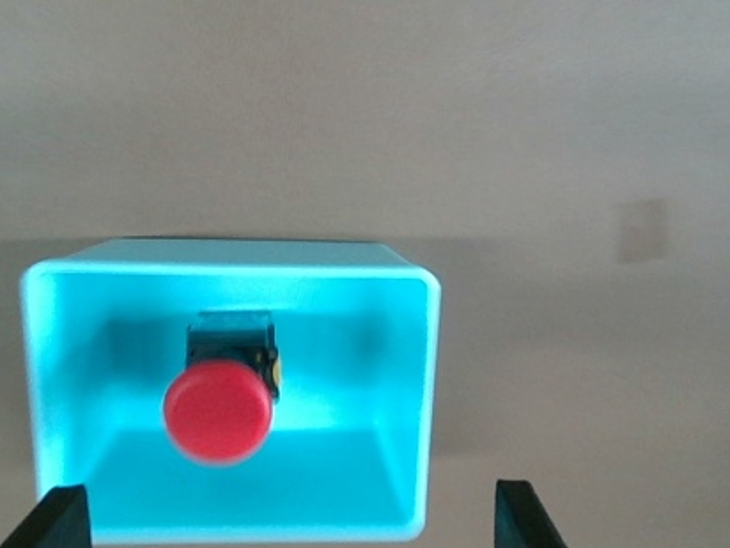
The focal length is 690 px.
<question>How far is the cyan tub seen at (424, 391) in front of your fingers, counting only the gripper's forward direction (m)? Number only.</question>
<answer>0.097</answer>
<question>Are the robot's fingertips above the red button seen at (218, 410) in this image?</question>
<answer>No</answer>
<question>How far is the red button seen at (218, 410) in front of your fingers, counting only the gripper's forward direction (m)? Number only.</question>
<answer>0.083</answer>
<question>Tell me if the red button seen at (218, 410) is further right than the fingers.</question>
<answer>No</answer>
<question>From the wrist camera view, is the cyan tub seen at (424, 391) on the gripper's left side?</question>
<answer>No</answer>
